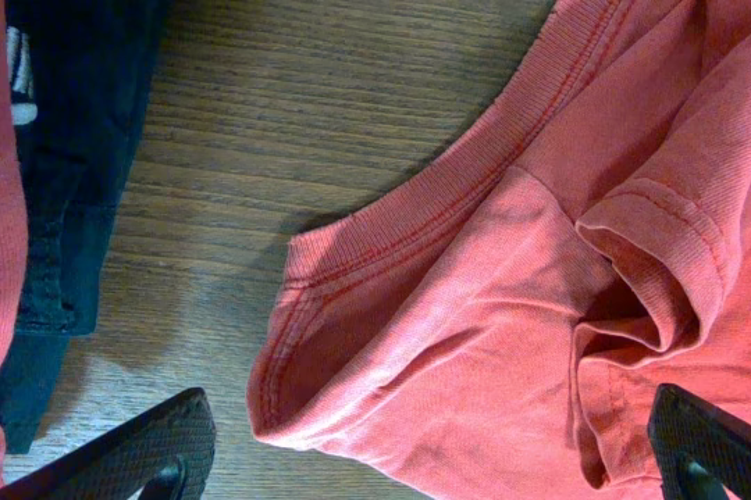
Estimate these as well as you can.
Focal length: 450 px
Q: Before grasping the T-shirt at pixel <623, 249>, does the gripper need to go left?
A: No
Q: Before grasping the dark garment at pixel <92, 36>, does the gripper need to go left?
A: Yes
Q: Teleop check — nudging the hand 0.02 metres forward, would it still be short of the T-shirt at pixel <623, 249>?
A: Yes
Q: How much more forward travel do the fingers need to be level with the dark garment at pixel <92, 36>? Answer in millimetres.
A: Approx. 52 millimetres
